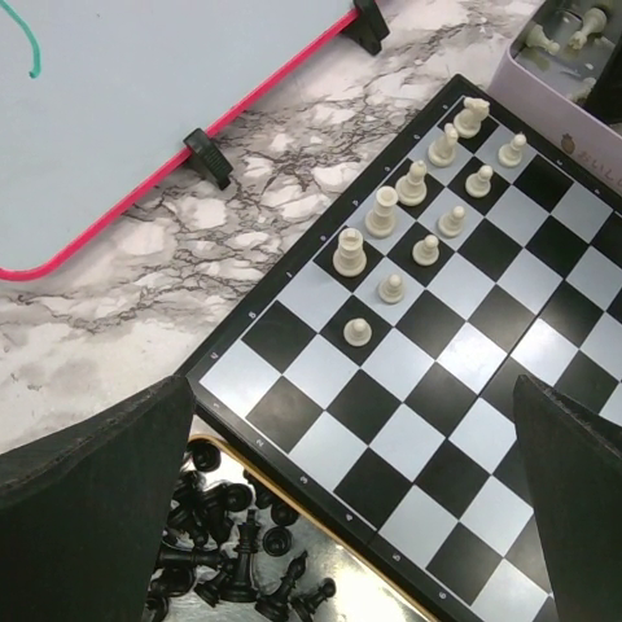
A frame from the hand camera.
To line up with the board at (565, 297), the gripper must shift right.
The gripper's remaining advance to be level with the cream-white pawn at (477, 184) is 8 in.
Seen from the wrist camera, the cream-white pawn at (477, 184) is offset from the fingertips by 3 in to the right.
